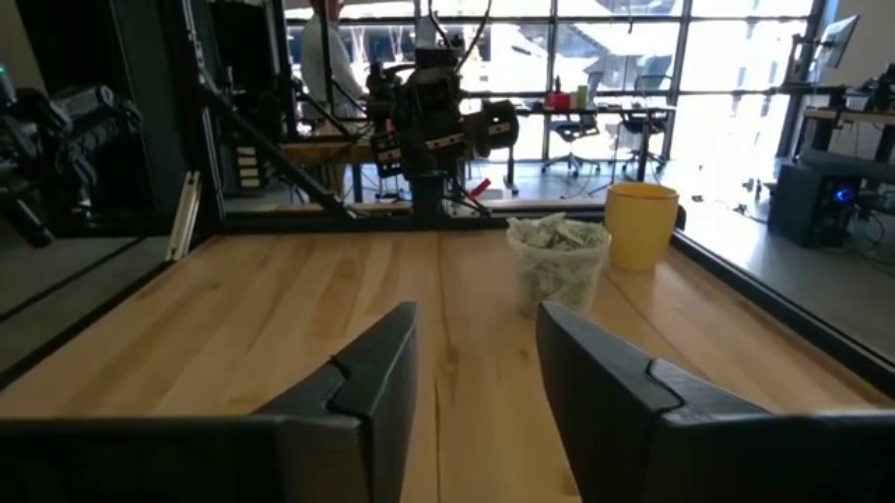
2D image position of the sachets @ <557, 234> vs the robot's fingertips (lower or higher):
higher
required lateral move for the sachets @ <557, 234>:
right
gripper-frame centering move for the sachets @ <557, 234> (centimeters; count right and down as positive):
10.3, 9.3
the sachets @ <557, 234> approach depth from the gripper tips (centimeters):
34.5
